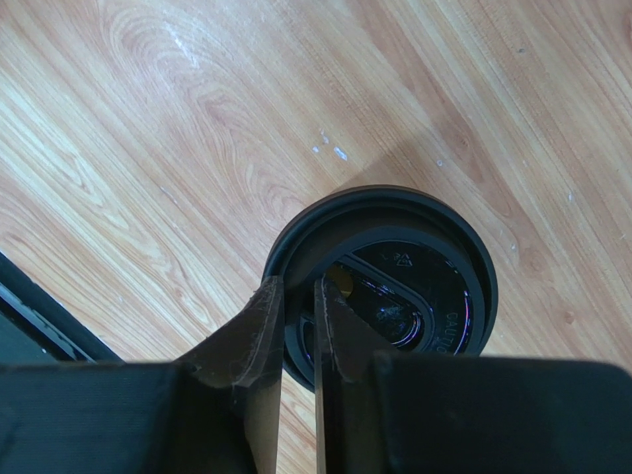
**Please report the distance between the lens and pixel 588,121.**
0.224 metres

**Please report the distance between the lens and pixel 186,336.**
0.290 metres

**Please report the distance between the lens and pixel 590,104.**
0.221 metres

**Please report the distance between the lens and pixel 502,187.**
0.240 metres

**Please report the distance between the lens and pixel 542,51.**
0.212 metres

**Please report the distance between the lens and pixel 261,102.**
0.225 metres

